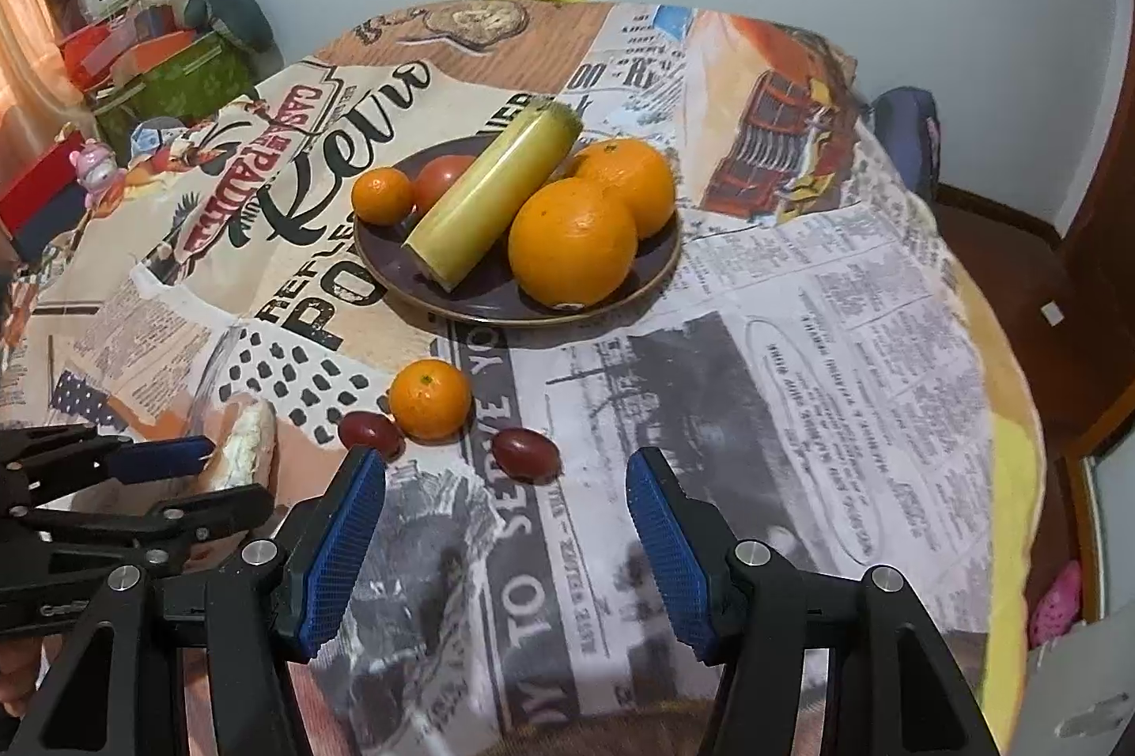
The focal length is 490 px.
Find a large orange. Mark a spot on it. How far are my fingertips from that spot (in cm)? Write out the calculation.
Where the fingertips would meet: at (506, 472), depth ≈ 12.9 cm
Large orange: at (571, 240), depth ≈ 20.6 cm
Ahead = object depth − fingertip depth = 20.6 − 12.9 = 7.7 cm
Right of the fingertips ≈ 2.8 cm
Down from the fingertips ≈ -7.8 cm
Straight-line distance = √(ahead² + right² + down²) = √(7.7² + 2.8² + (-7.8)²) = 11.3 cm
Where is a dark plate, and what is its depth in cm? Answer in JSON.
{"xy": [487, 297], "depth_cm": 25.0}
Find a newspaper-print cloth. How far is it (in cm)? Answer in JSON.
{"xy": [505, 683], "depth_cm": 13.9}
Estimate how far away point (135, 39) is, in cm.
97.0
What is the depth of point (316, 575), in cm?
7.0
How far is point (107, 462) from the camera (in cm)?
15.6
